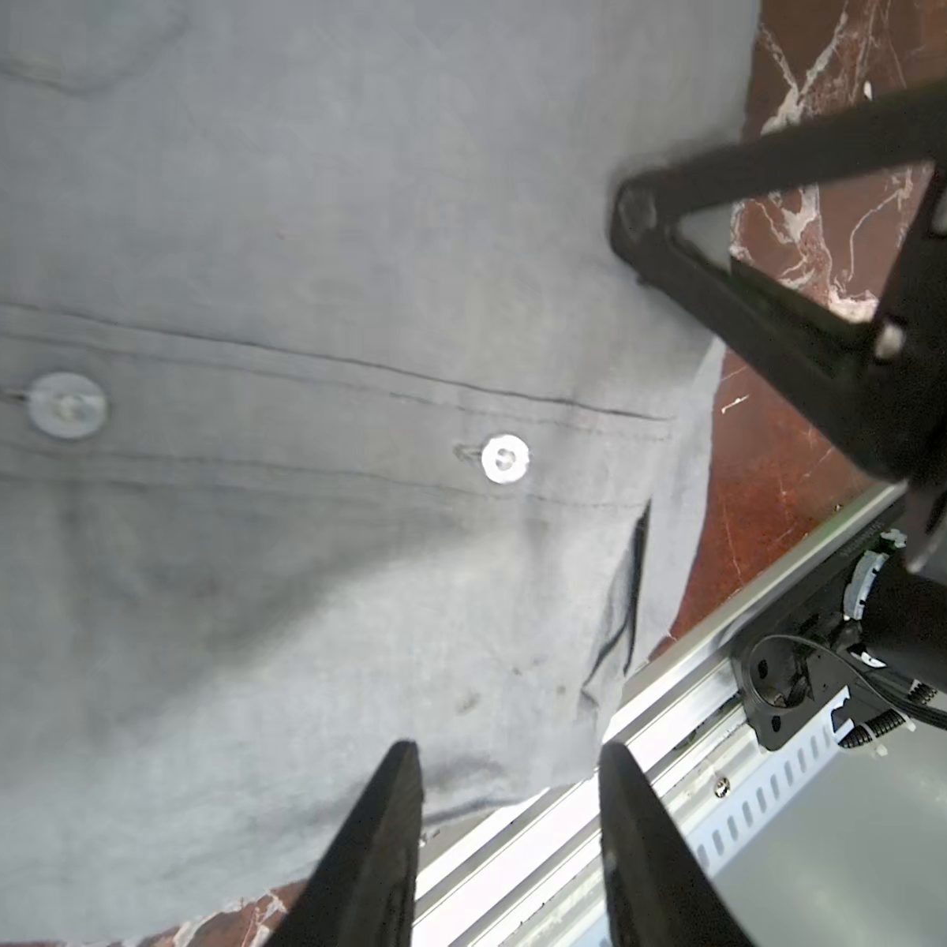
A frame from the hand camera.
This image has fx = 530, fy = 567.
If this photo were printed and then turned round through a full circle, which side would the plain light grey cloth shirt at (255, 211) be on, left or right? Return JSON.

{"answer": "left"}

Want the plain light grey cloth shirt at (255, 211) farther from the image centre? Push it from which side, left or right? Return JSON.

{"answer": "right"}

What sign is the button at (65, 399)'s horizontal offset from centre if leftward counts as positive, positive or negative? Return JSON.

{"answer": "positive"}

